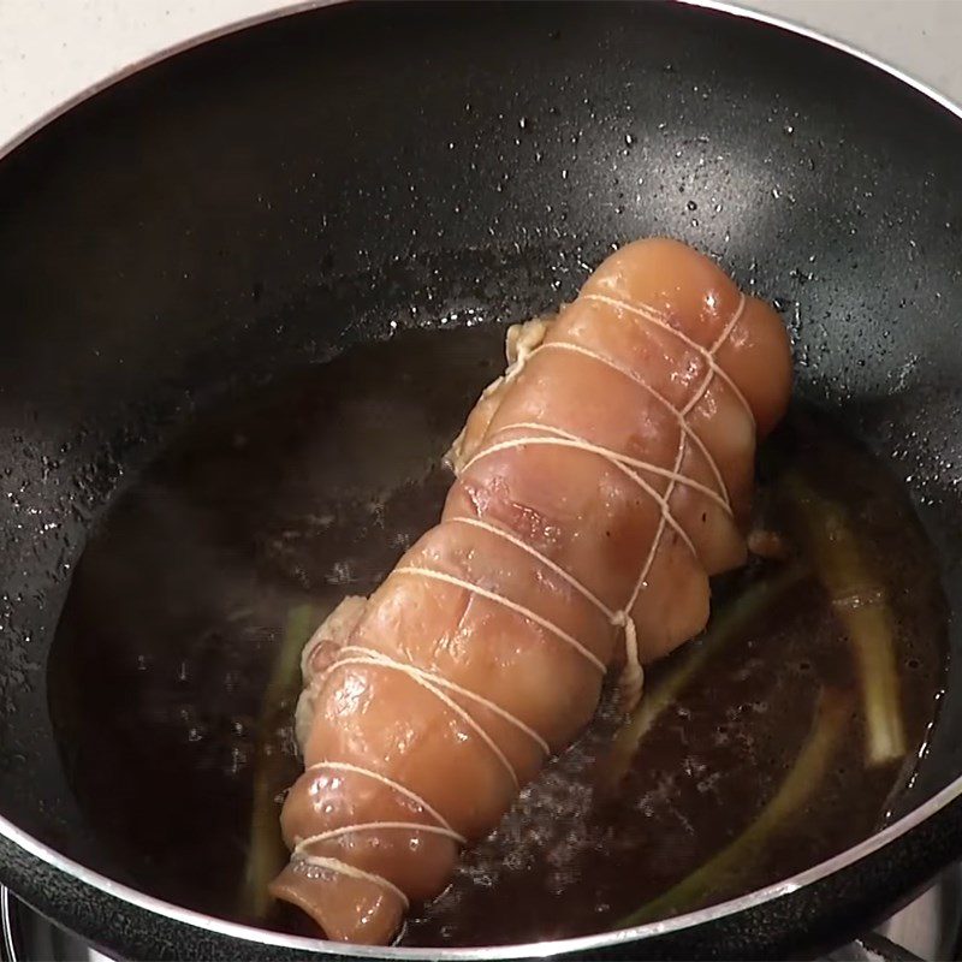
At full length, the rolled pork meat measures close to 7.4in.
The estimated depth of the green stalk in sauce @ (267,764) from the camera is 18.7in.
The distance separating the rolled pork meat @ (532,581) and the green stalk in sauce @ (267,764) is roughly 3.4in.
